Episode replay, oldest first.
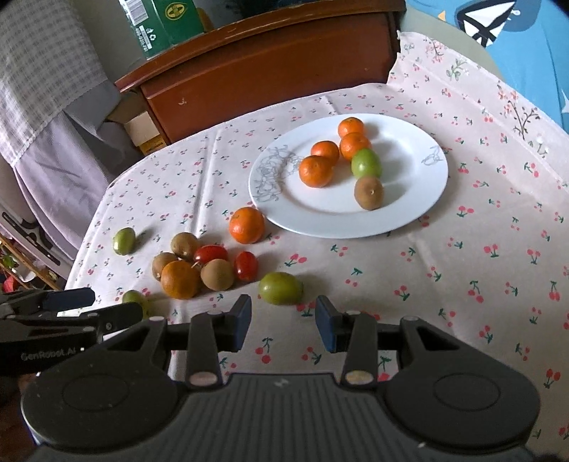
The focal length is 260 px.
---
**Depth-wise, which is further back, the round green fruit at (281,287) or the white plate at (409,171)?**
white plate

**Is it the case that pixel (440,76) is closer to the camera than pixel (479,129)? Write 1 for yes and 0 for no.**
0

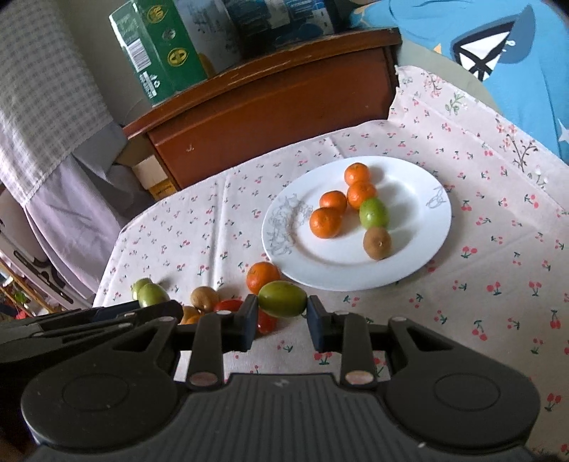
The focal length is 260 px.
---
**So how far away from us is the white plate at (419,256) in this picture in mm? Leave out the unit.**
201

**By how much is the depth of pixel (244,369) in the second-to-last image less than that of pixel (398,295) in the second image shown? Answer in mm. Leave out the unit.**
34

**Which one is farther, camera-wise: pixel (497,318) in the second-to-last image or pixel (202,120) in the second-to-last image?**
pixel (202,120) in the second-to-last image

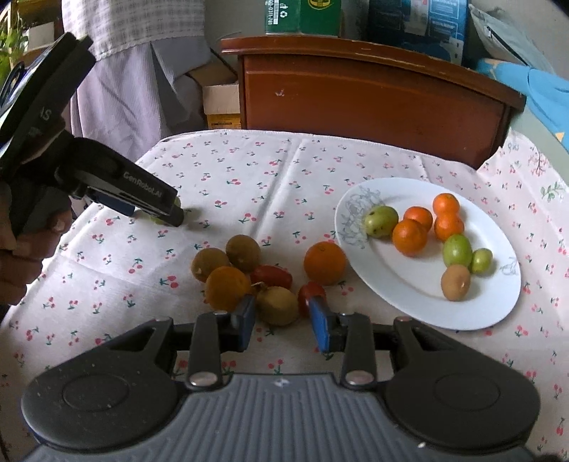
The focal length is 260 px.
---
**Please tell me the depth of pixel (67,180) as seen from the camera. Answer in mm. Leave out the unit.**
114

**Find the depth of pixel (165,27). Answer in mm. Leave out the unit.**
399

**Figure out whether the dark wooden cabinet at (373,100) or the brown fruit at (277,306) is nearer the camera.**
brown fruit

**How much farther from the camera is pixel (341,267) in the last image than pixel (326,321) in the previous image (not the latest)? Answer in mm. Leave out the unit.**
92

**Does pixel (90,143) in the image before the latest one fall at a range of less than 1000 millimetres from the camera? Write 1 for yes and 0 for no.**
1

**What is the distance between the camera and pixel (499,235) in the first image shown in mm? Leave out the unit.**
160

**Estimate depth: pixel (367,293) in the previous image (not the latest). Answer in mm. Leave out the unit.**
209

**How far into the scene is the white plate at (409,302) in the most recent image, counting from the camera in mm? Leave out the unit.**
171

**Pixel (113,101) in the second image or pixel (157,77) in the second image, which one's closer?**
pixel (157,77) in the second image

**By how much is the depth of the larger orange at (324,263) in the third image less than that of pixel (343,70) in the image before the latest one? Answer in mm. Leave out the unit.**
163

